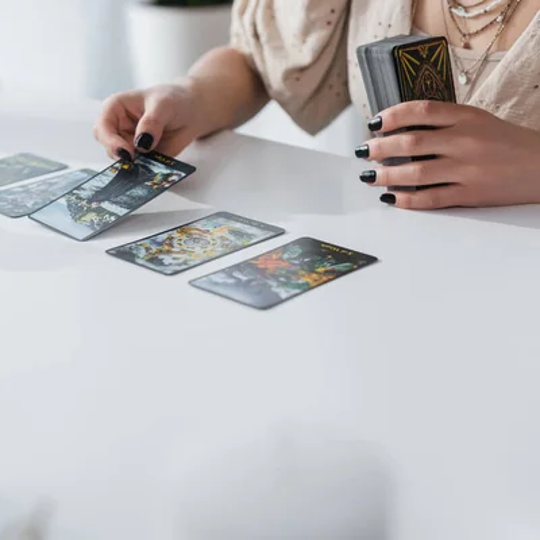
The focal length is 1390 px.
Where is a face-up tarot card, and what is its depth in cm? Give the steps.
Location: (284, 273)
Edges: (193, 285), (374, 257)
Apparent span = √((374 - 193)² + (285 - 257)²) = 183 px
Actual span ≈ 12.8 cm
Depth = focal length · actual span / apparent span = 1390 · 12.8 / 183 = 97.2 cm
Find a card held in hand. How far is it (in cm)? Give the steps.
Location: (407, 78)
Edges: (404, 189), (408, 35)
Apparent span = √((408 - 404)² + (189 - 35)²) = 154 px
Actual span ≈ 11.8 cm
Depth = focal length · actual span / apparent span = 1390 · 11.8 / 154 = 106.5 cm
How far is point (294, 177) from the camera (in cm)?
115.5
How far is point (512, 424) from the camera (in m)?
0.80
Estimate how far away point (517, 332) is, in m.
0.88
